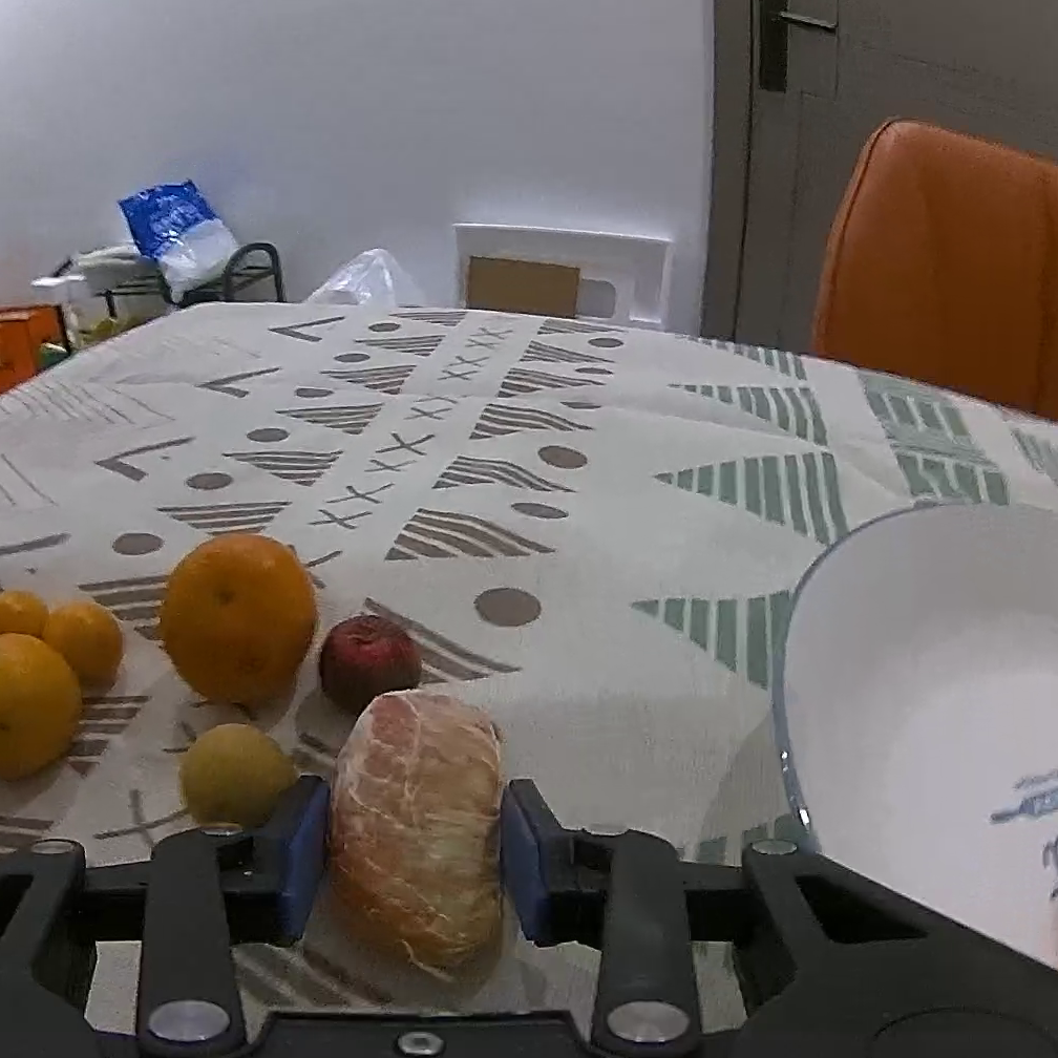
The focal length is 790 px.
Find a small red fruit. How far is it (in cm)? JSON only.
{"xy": [372, 656], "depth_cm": 19.0}
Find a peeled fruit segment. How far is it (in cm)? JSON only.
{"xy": [418, 784], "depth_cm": 12.1}
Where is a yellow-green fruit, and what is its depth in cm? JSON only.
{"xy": [237, 769], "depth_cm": 15.9}
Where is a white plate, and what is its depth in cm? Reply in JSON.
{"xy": [977, 670], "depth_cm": 17.8}
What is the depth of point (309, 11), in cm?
135.3
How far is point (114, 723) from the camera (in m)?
0.199
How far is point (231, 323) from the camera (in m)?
0.467
